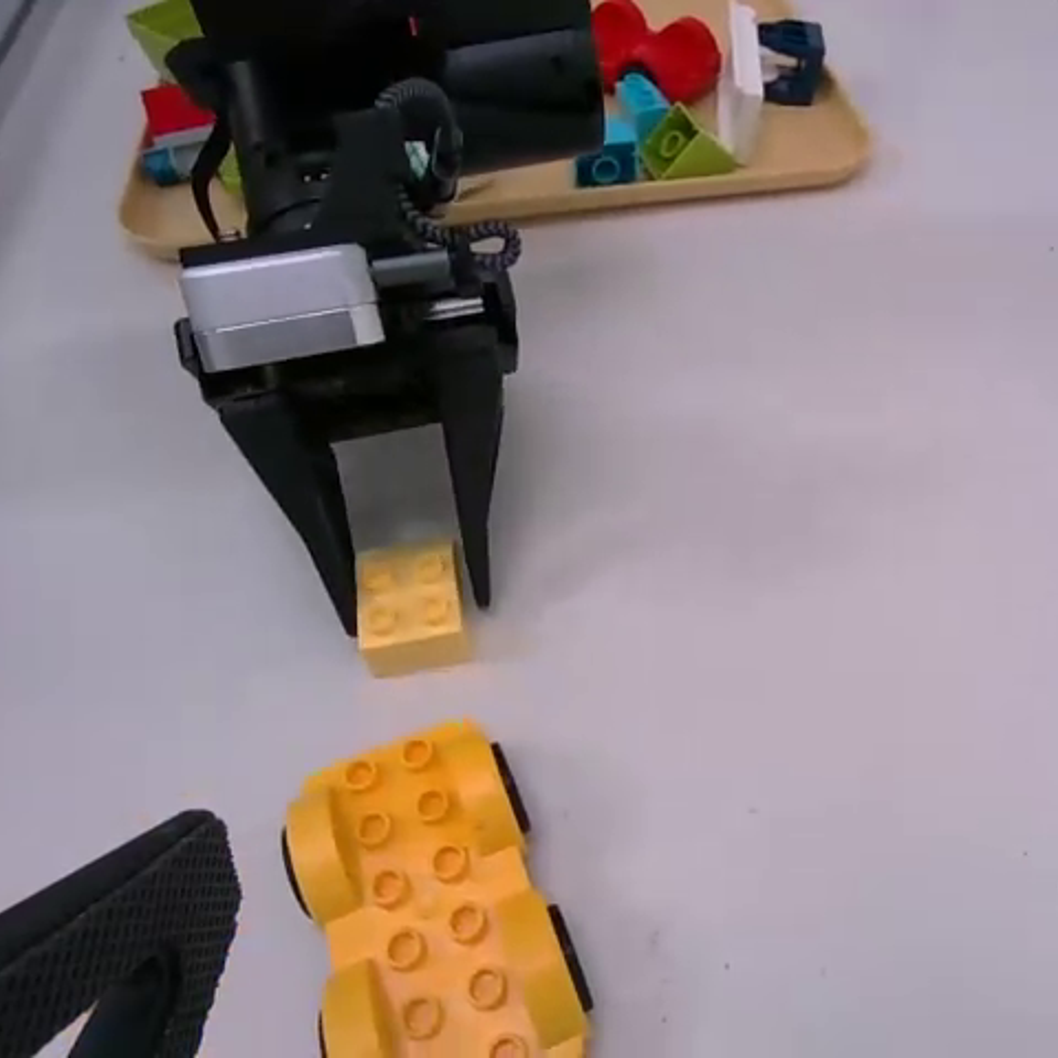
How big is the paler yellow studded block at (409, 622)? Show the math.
Actual size ≈ 4.0 cm
Edge pixels: (396, 546), (418, 668)
Size in pixels = √((418 - 396)² + (668 - 546)²) = 124 px
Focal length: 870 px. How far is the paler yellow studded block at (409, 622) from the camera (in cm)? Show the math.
Distance = focal length × actual size / size in pixels = 870 × 4.0 / 124 = 28.1 cm
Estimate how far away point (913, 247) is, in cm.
41.0
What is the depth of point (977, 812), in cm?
24.9
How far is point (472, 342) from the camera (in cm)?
25.1
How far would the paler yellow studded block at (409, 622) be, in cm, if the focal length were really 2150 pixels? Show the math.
Distance = focal length × actual size / size in pixels = 2150 × 4.0 / 124 = 69.4 cm
